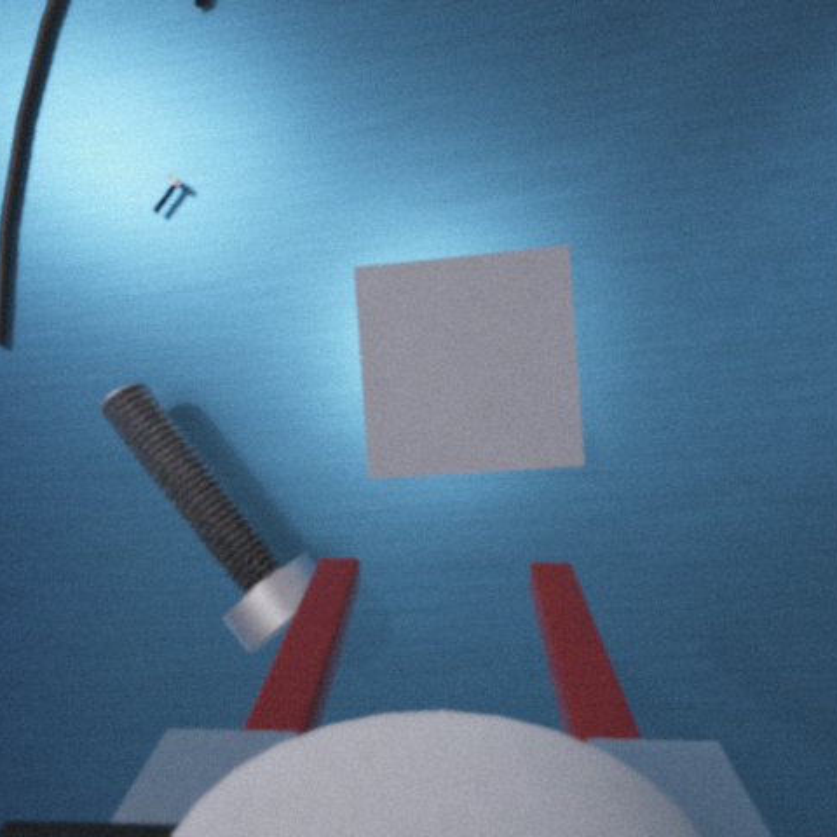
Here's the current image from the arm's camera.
Prompt: If the end effector travels 13 centimetres straight along where it's pointed, does it stop short of the bolt at (210, 517)?
Response: no

Prompt: Are my finger tips less than 20 centimetres off from the tile?
Response: yes

Prompt: Find the gripper displacement, left-right and up-down in the camera view, that aligns it with pixel (543, 197). Round it. Say it as you would aloud.
Response: four centimetres right / eleven centimetres up

Prompt: How far ahead, along the approach direction, is the bolt at (170, 192) from the gripper fingers? Round it. Say it as you would aloud.
Response: twelve centimetres

Prompt: I'd like to know the vertical offset, gripper frame, from my fingers' line to the bolt at (170, 192). Round it. Say it as you would aloud.
Response: eleven centimetres up

Prompt: side-to-side offset of the bolt at (170, 192) from fingertips
Round it. Say it as you would aloud.
Response: twelve centimetres left

